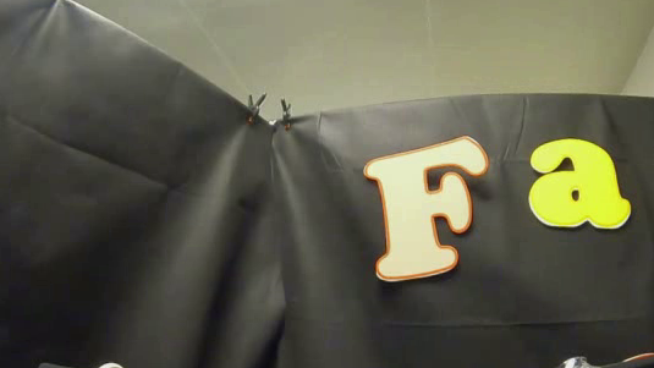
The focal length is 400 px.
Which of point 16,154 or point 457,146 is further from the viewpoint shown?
point 457,146

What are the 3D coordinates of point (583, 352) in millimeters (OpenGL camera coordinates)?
(473, -297, -522)

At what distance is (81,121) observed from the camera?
0.50m

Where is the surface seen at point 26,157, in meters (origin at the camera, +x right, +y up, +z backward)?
(-0.384, 0.062, -0.401)

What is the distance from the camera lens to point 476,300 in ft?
2.13

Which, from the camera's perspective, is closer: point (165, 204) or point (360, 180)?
point (165, 204)

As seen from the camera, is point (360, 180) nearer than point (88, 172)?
No

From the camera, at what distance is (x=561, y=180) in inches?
27.45

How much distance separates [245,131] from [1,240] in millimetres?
654

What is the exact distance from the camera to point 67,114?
0.48 meters

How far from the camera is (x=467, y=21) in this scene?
4.792ft

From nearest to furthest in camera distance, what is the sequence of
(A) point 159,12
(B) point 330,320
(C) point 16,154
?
1. (C) point 16,154
2. (B) point 330,320
3. (A) point 159,12

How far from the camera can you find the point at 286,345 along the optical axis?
72.0 centimetres

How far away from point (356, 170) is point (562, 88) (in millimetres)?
859

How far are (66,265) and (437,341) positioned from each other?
623 mm

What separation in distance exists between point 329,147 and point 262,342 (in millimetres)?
543

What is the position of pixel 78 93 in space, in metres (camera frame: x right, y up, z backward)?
(-0.373, 0.182, -0.510)

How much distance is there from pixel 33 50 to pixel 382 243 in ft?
2.44

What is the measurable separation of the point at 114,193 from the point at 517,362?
2.438ft

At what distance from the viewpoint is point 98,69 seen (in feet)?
1.84

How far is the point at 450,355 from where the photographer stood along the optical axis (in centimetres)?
61.5

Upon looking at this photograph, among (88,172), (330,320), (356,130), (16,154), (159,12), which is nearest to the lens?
(16,154)

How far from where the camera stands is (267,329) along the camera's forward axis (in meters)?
0.69
